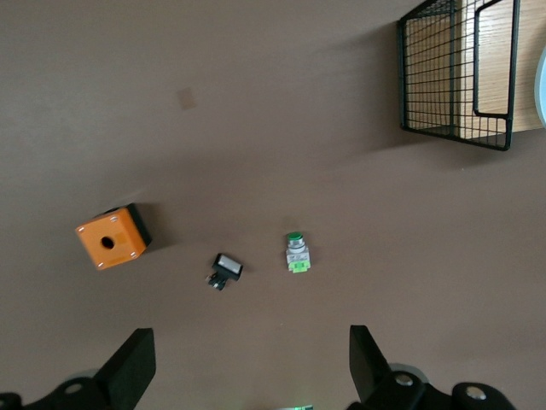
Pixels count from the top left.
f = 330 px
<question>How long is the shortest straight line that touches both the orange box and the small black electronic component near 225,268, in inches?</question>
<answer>4.4 inches</answer>
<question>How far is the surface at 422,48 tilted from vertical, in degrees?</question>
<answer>2 degrees</answer>
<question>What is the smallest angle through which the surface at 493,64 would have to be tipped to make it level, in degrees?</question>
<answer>3 degrees</answer>
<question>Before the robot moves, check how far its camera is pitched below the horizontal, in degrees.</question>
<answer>73 degrees</answer>
